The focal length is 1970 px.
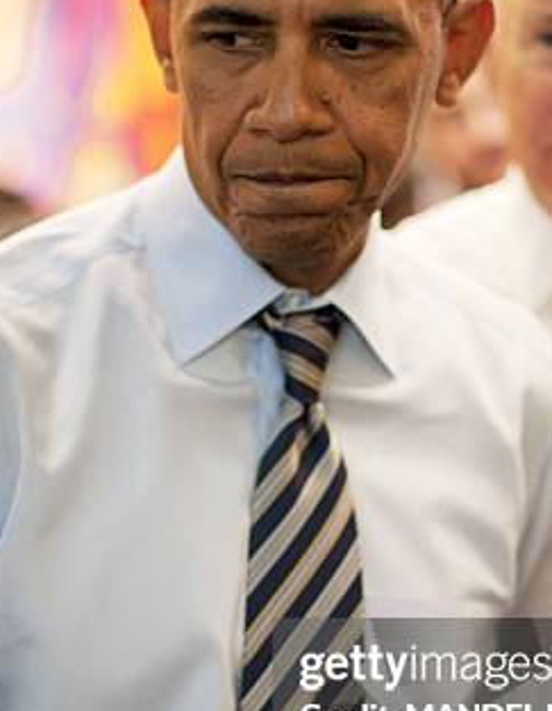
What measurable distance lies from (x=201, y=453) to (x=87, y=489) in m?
0.09

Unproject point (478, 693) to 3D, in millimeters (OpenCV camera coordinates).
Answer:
(149, 250, 1446)

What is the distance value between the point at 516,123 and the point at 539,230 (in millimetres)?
88

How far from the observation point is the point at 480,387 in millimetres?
1433

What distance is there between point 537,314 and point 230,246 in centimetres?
34

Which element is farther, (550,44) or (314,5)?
(550,44)

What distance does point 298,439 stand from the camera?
1.33 meters

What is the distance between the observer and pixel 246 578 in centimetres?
131

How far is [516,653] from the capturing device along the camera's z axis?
1.46m

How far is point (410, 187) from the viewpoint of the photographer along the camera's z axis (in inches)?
64.3

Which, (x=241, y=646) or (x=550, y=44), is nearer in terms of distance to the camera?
(x=241, y=646)

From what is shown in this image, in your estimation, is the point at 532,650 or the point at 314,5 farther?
the point at 532,650

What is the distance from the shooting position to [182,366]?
4.34ft

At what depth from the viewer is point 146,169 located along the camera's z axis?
170 centimetres

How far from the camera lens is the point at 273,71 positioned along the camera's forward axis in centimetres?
125

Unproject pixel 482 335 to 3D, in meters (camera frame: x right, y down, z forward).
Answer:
(0.15, -0.02, 1.47)

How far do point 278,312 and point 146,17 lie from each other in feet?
0.72

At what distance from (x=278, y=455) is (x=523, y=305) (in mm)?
318

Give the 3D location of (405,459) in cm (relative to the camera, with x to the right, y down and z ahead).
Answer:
(9, 7, 139)

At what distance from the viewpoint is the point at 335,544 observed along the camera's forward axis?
1329 mm

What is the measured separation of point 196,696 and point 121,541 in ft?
0.37
